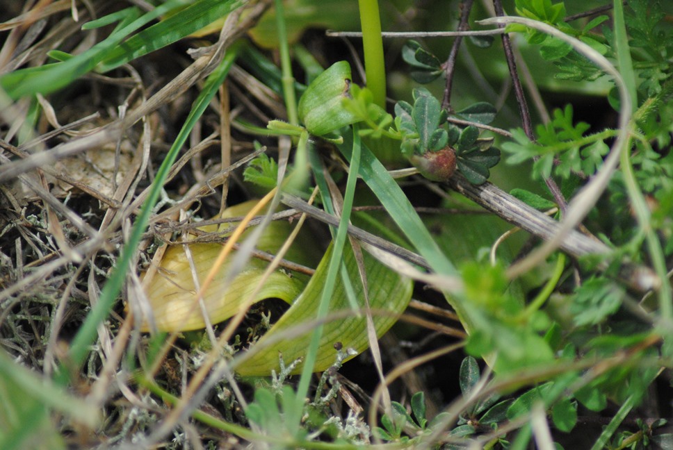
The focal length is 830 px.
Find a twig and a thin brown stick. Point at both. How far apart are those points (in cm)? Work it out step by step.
Twig: pixel (418, 34), depth ≈ 18.9 cm
Thin brown stick: pixel (549, 230), depth ≈ 16.7 cm
Gap in the image plane ≈ 5.1 cm
Depth gap = 18.9 − 16.7 = 2.2 cm
Straight-line distance = √(gap in the image plane² + depth gap²) = √(5.1² + 2.2²) = 5.6 cm
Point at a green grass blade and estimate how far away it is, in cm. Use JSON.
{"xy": [144, 217], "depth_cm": 15.8}
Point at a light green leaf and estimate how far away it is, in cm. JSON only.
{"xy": [333, 330], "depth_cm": 17.7}
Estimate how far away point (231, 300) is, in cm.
17.6
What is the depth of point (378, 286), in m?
0.183
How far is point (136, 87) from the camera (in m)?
0.210
